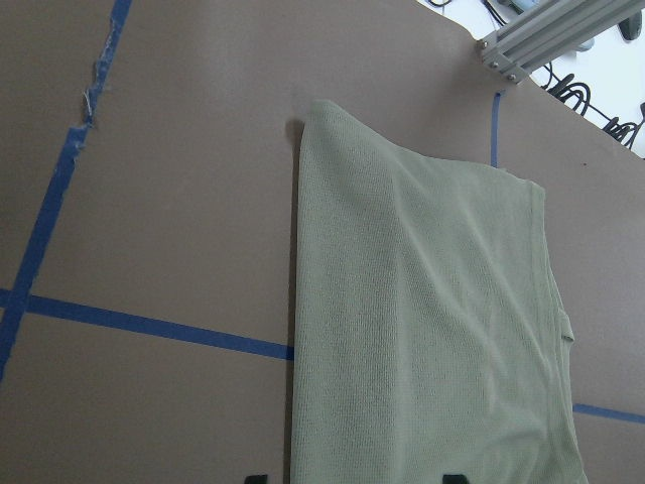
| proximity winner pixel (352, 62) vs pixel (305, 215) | pixel (305, 215) |
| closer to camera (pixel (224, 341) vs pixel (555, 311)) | pixel (224, 341) |
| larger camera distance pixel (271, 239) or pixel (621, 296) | pixel (621, 296) |
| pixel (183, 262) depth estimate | 31.9 cm |
